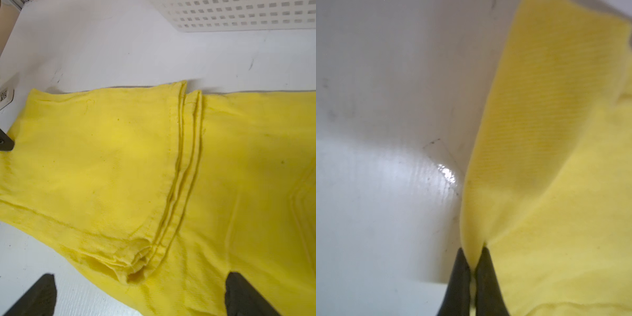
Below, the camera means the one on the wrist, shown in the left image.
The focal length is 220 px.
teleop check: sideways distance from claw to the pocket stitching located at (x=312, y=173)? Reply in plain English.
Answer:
For the pocket stitching located at (x=312, y=173): 15.0 cm to the right.
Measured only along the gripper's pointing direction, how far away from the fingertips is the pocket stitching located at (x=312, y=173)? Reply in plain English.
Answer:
10.4 cm or so.
